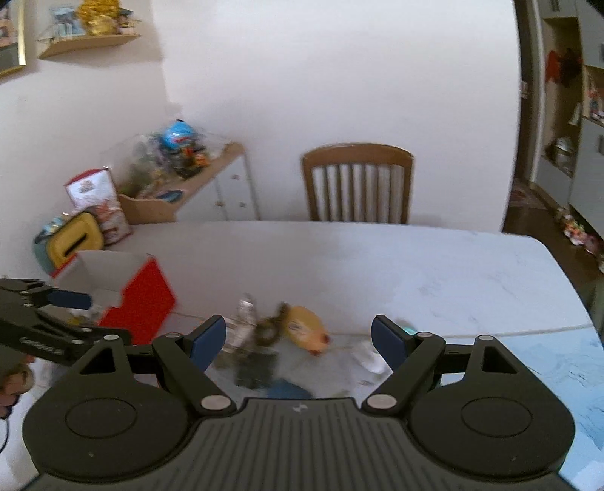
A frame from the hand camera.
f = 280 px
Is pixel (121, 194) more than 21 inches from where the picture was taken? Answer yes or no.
yes
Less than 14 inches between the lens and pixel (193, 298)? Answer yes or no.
no
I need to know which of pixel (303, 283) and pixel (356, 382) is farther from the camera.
pixel (303, 283)
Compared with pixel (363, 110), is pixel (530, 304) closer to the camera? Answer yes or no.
yes
